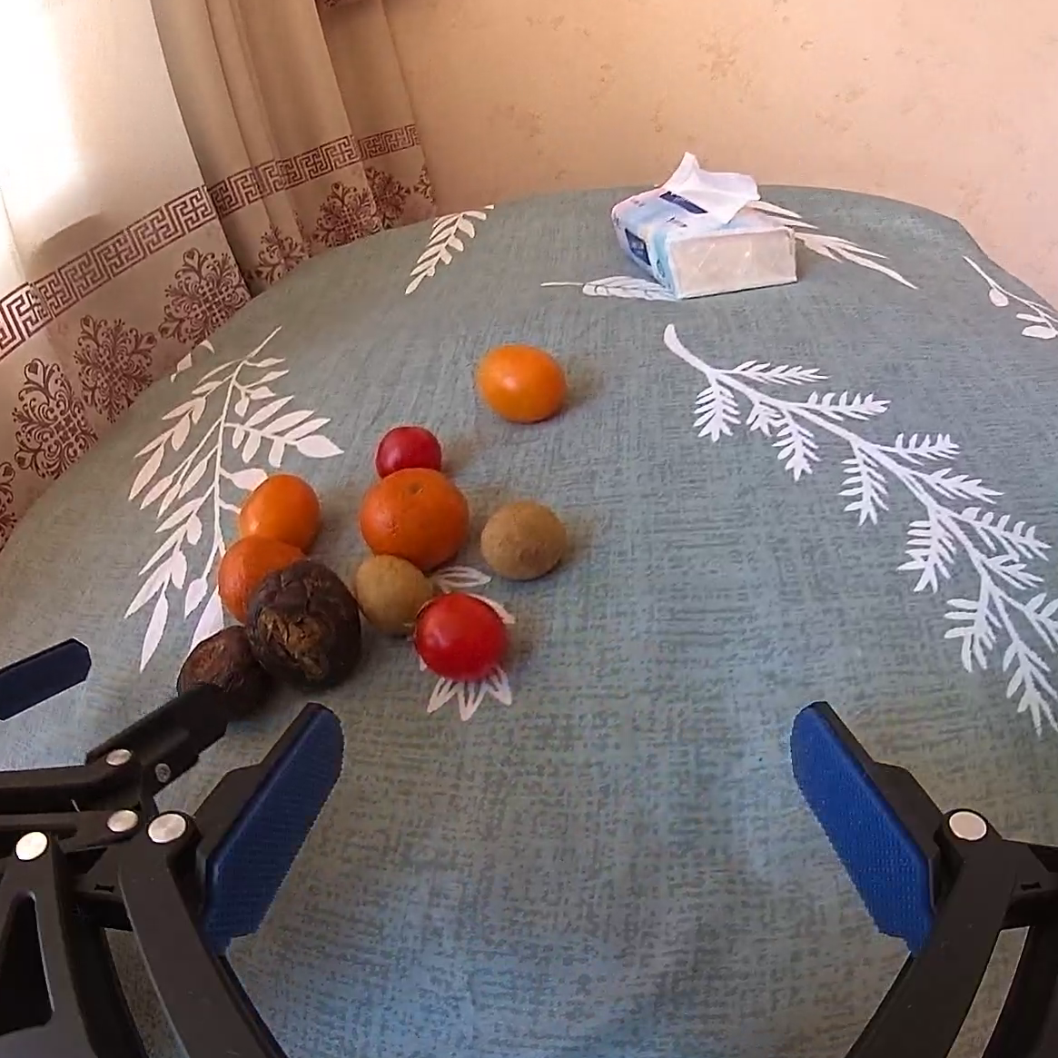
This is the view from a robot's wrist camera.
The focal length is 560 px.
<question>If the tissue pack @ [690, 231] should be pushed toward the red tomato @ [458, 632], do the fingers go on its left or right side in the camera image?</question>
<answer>right</answer>
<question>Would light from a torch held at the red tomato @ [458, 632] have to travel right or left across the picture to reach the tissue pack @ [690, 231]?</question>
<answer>right</answer>
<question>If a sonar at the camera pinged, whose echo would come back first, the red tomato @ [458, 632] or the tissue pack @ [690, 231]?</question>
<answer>the red tomato</answer>
